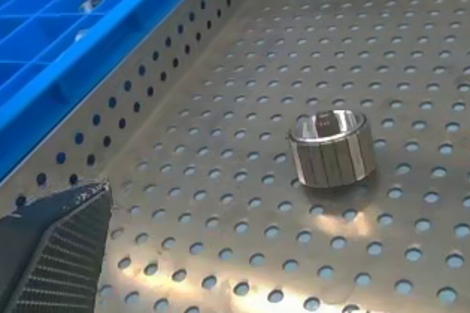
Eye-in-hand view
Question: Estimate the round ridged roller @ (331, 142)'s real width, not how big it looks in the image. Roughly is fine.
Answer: 38mm

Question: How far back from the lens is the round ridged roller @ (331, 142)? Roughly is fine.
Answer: 266mm

